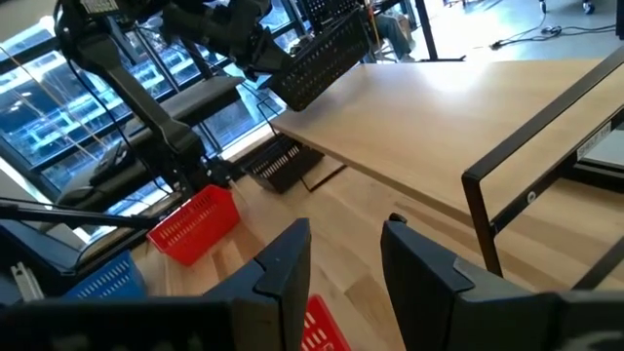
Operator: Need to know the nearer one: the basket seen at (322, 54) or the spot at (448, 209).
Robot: the spot at (448, 209)
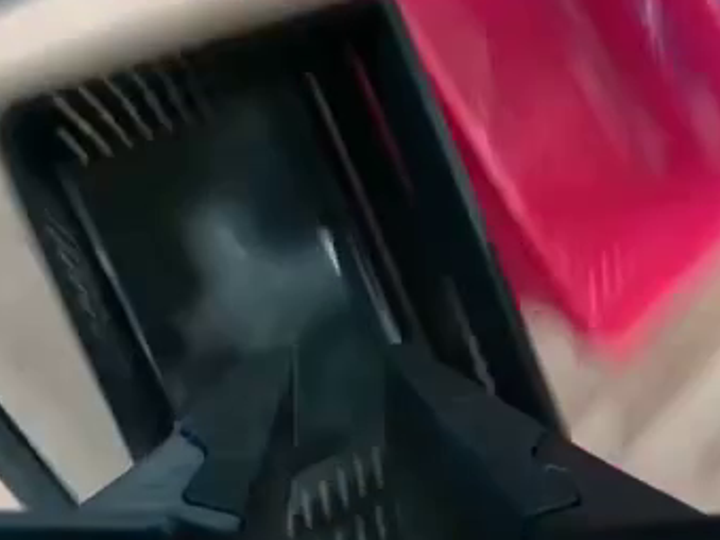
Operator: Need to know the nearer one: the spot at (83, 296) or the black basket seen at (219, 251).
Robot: the spot at (83, 296)
